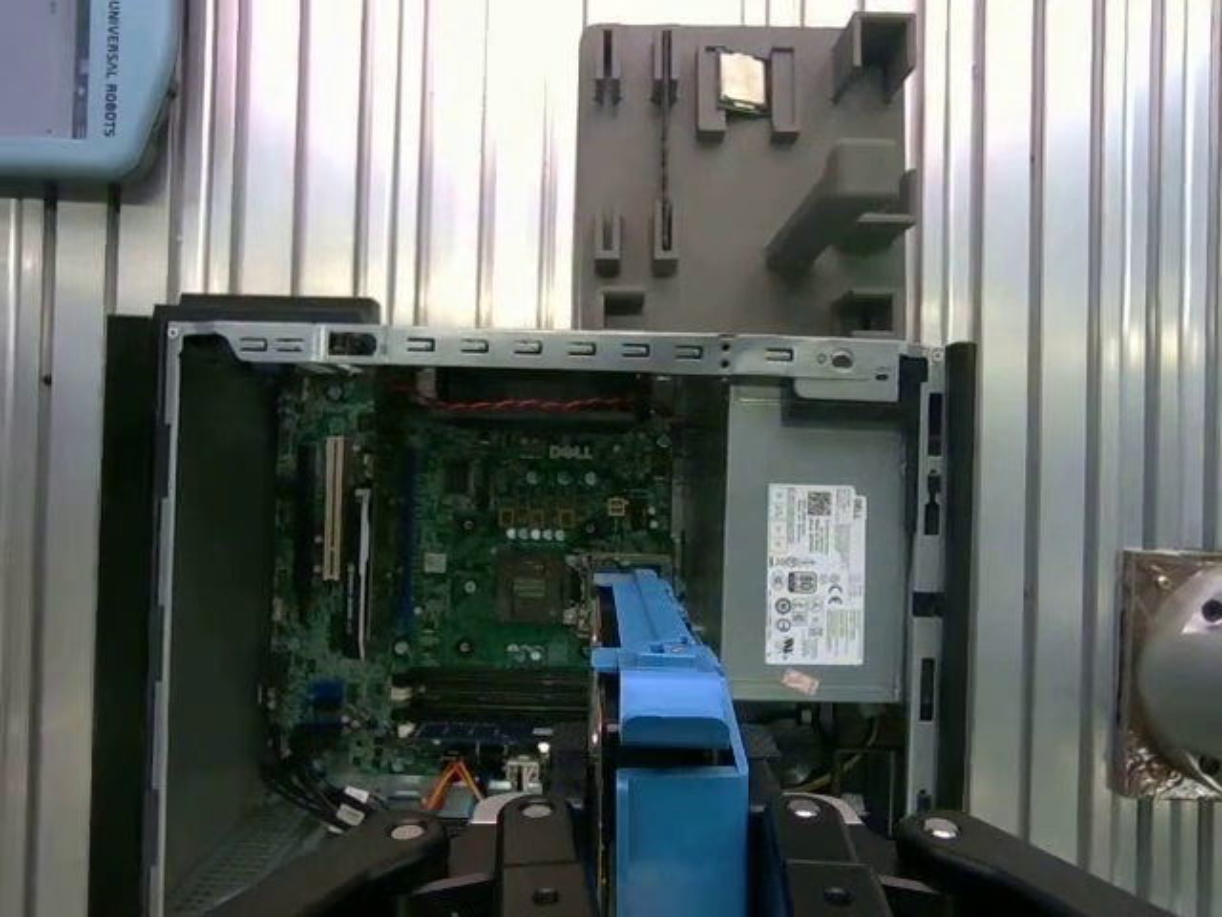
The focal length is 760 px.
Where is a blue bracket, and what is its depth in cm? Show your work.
Pixel: (680, 812)
Edges: (620, 750), (740, 738)
Size in pixels = √((740 − 620)² + (750 − 738)²) = 121 px
Physical size ≈ 2.1 cm
Depth = focal length × physical size / size in pixels = 760 × 2.1 / 121 = 13.2 cm
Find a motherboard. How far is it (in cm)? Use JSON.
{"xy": [447, 530], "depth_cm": 46.7}
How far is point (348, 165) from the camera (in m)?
0.485
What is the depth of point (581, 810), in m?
0.125
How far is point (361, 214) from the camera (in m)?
0.486
